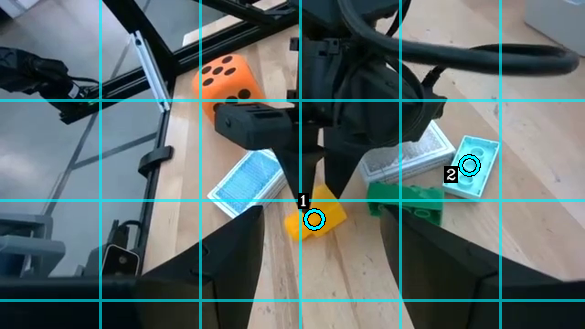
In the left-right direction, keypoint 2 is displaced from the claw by 15.6 centimeters to the right.
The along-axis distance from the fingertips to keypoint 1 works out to 14.8 centimeters.
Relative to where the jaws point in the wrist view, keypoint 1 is 9.0 centimeters down.
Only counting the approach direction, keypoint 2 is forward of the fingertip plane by 16.5 centimeters.
